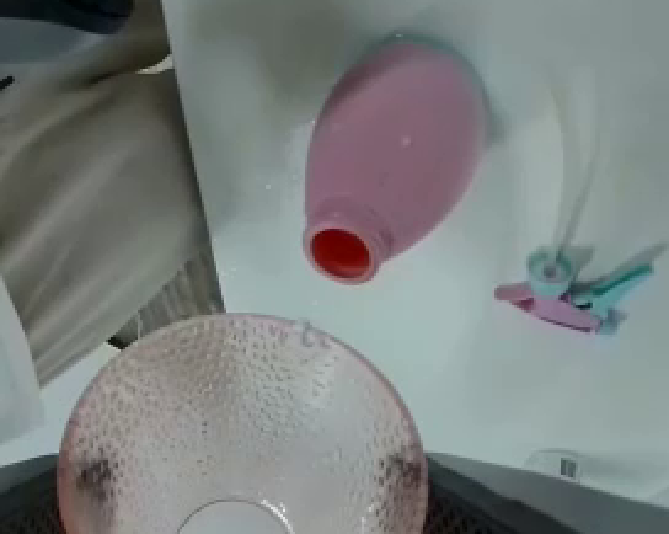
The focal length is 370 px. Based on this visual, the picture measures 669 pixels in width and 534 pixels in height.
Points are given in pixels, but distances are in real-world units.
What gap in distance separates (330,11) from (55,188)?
0.715ft

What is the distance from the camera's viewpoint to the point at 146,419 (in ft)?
0.233

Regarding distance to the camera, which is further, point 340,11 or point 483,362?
point 483,362

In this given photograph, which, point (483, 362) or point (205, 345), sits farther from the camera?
point (483, 362)

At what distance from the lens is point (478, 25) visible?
190 mm

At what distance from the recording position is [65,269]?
0.223 metres

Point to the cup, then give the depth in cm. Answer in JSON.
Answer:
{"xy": [242, 483], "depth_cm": 7.8}

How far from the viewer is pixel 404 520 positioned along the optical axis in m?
0.070

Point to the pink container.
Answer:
(394, 156)

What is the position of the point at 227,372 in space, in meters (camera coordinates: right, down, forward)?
(-0.024, 0.025, 0.081)

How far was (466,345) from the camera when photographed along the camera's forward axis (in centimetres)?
34.8

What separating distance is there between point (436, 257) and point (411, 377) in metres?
0.172

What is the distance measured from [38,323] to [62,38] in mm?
219

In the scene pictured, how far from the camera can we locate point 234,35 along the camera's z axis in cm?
23.6

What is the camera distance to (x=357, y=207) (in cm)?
12.8

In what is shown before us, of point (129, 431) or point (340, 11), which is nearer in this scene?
point (129, 431)

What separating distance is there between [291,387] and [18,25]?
0.119 metres

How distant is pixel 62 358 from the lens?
0.250 m

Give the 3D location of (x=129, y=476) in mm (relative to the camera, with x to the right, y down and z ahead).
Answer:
(-43, 46, 66)
